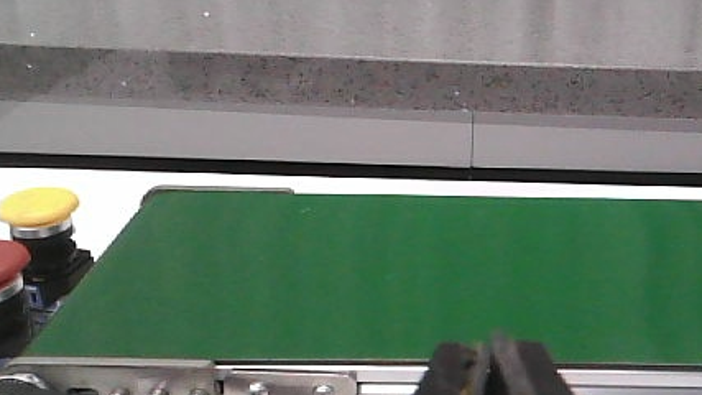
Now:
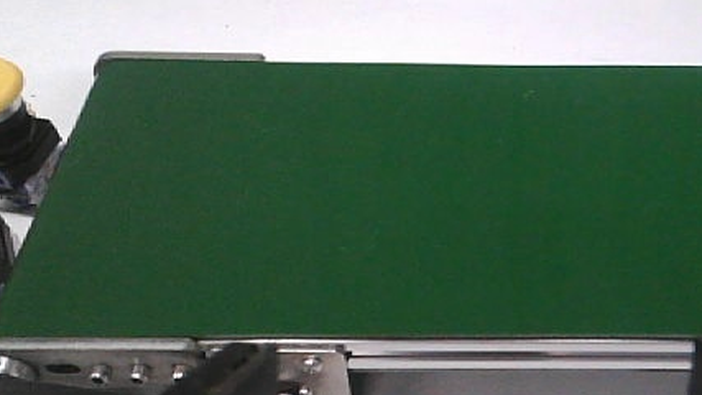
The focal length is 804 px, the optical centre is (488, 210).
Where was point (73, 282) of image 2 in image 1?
[105, 323]
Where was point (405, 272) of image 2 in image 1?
[416, 321]
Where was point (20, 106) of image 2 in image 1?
[68, 227]
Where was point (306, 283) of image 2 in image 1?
[324, 327]
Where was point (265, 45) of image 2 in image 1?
hidden
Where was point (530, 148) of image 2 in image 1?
[528, 246]
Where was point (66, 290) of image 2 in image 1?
[98, 328]
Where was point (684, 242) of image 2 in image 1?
[673, 305]
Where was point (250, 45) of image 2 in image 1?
hidden
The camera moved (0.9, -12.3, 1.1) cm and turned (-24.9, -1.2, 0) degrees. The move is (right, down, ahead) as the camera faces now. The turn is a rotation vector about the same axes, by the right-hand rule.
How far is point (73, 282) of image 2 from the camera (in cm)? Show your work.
In image 1: (105, 323)
Lens distortion: small
With the camera's turn undone = (105, 323) rotated by (24.9, 1.2, 0) degrees = (113, -34)
Parallax in y = -34 - 282 = -316 px
Pixels from centre = -34 - 210 = -244 px
Depth = (focal length · move down - pixels from centre · move ahead) / parallax = (804 · (-12.3) - (-244) · 1.1) / (-316) = (-9889.2 - (-268.4)) / (-316) = -9620.8 / (-316) = 30.4 cm
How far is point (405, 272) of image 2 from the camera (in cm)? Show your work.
In image 1: (416, 321)
Lens distortion: small
With the camera's turn undone = (416, 321) rotated by (24.9, 1.2, 0) degrees = (431, -36)
Parallax in y = -36 - 272 = -308 px
Pixels from centre = -36 - 210 = -246 px
Depth = (focal length · move down - pixels from centre · move ahead) / parallax = (804 · (-12.3) - (-246) · 1.1) / (-308) = (-9889.2 - (-270.6)) / (-308) = -9618.6 / (-308) = 31.2 cm
